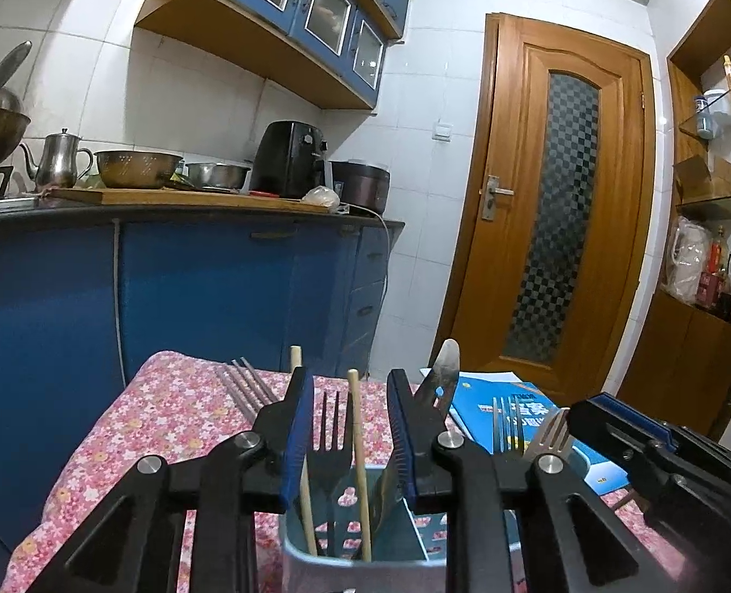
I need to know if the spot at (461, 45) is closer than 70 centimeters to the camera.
Nope
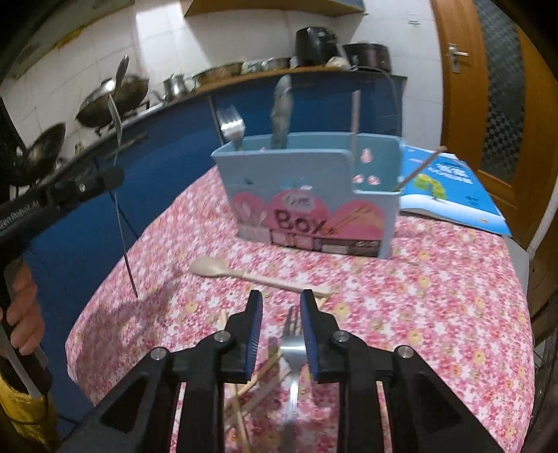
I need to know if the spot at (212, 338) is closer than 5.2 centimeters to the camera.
Nope
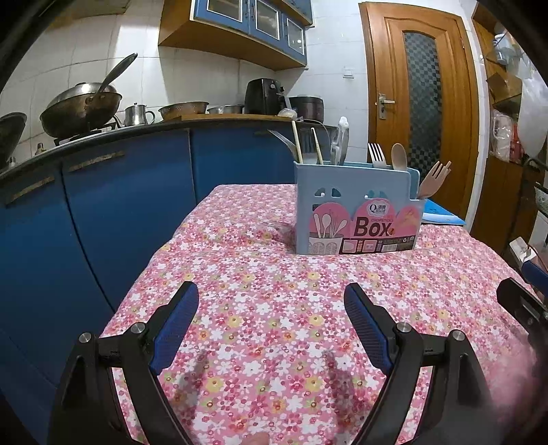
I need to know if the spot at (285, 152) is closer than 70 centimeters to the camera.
Nope
